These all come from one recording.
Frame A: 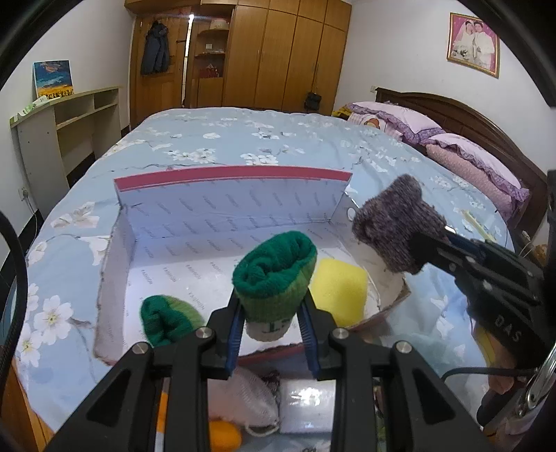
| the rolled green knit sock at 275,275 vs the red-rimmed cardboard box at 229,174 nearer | the rolled green knit sock |
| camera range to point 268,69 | 2142 mm |
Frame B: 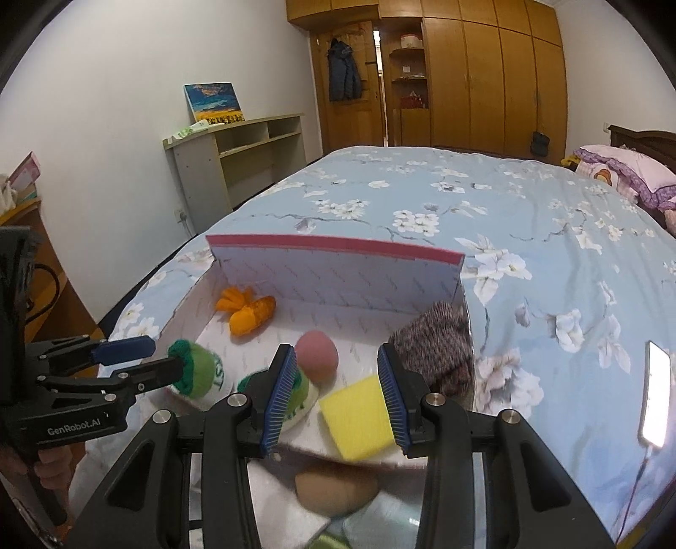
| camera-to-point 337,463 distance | 144 mm |
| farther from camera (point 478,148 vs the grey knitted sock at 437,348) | point 478,148 |
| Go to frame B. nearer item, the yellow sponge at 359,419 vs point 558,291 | the yellow sponge at 359,419 |
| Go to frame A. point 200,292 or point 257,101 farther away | point 257,101 |
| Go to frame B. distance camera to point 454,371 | 157 mm |
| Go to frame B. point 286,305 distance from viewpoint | 301 mm |
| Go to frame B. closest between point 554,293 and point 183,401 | point 183,401 |
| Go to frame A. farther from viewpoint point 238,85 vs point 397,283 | point 238,85 |
